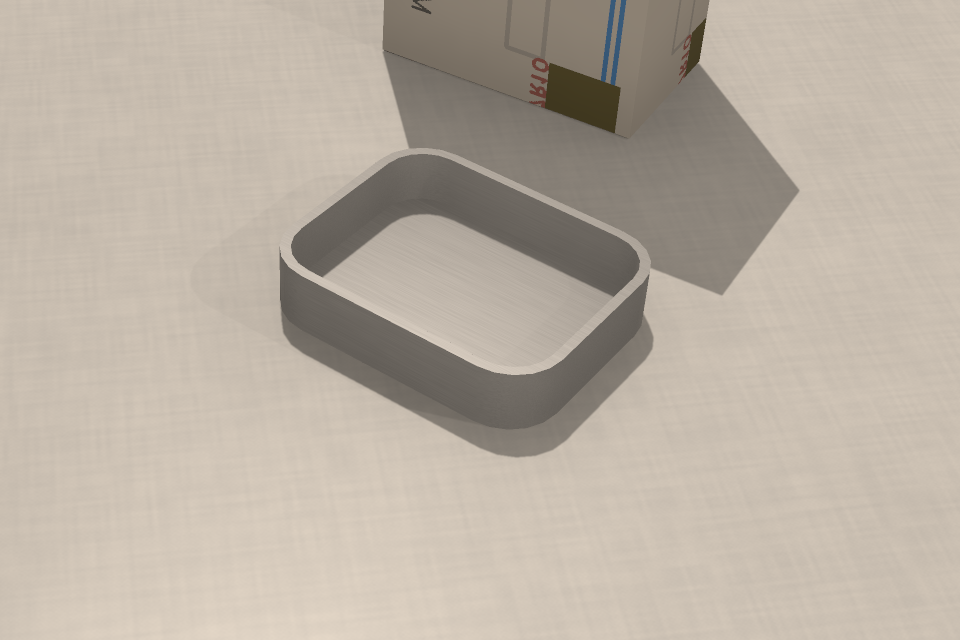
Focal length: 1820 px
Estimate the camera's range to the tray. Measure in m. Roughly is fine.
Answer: approximately 0.54 m
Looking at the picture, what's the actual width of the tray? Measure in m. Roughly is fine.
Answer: approximately 0.10 m
